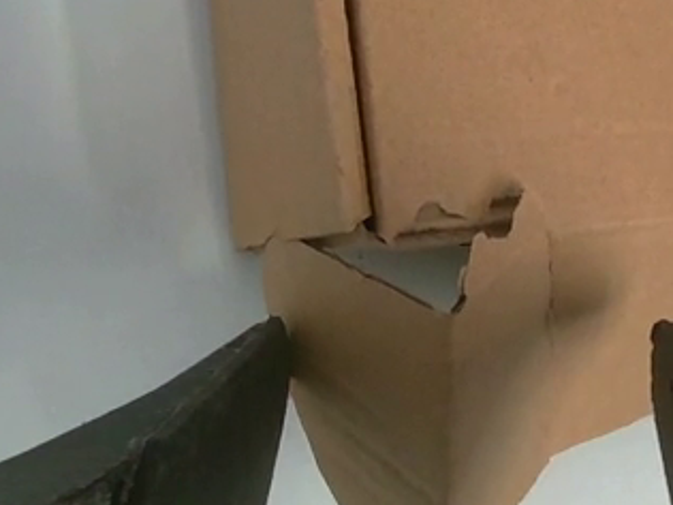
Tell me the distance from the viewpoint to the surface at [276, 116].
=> About 14.8 centimetres
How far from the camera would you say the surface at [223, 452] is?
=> About 11.6 centimetres
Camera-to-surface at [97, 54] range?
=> About 17.5 centimetres
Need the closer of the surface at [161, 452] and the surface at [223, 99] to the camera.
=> The surface at [161, 452]
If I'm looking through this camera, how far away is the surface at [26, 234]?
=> About 16.9 centimetres
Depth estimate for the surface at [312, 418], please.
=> About 16.3 centimetres
